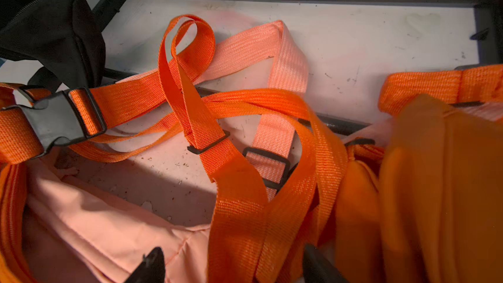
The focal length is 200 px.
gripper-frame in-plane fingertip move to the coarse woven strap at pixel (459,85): 18.7 centimetres to the right, then 5.5 centimetres up
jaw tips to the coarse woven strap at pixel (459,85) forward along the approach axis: 10.1 centimetres
